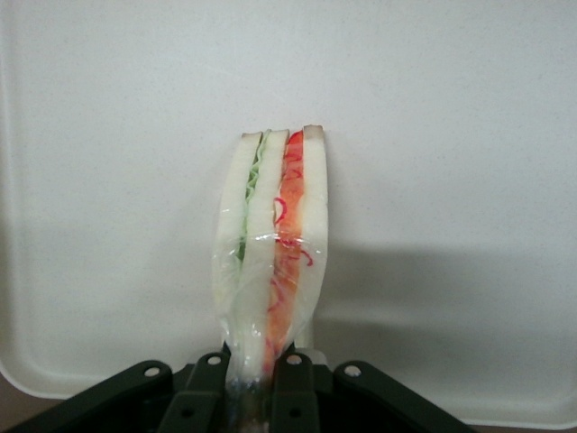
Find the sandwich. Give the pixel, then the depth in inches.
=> column 271, row 244, 5.2 inches
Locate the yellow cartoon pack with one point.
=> This photo doesn't show any yellow cartoon pack.
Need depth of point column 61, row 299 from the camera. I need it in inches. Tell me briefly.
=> Point column 61, row 299 is at a depth of 8.7 inches.
